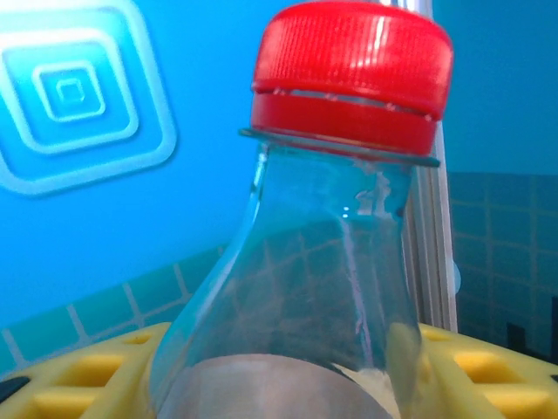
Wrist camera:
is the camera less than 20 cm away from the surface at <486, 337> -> No.
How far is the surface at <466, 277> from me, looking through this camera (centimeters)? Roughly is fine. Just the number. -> 35
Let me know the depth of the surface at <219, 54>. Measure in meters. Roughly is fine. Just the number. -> 0.26
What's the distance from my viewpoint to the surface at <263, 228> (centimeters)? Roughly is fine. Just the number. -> 7
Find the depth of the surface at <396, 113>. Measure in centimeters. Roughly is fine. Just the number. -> 6
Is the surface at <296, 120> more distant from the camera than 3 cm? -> Yes.
